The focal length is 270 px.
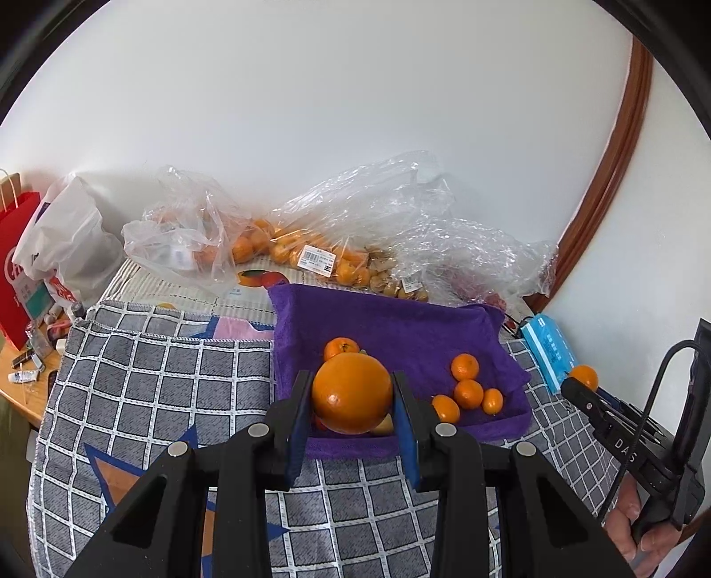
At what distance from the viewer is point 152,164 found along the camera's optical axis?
33.7 centimetres

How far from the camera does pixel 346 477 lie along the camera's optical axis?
22.6cm

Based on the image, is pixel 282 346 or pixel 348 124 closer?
pixel 282 346

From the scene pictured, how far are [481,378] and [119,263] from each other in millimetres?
593

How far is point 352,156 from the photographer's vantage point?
15.86 inches

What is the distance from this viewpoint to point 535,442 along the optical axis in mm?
301

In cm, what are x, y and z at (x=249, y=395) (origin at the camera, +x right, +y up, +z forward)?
(-10.1, -8.5, 25.0)

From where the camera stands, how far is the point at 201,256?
326 mm

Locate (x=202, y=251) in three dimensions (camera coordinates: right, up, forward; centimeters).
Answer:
(-20.0, 7.7, 32.4)

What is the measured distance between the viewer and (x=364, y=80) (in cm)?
31.2

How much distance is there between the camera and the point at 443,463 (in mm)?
64

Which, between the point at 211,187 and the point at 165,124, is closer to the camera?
the point at 211,187

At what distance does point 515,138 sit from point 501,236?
256 mm

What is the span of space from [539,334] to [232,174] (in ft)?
2.066

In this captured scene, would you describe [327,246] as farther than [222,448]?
Yes

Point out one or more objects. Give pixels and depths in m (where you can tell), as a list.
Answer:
- red paper bag (9, 304)
- purple towel-lined tray (400, 329): 0.395 m

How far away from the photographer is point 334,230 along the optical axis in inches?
16.33

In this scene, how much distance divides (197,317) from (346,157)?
335mm
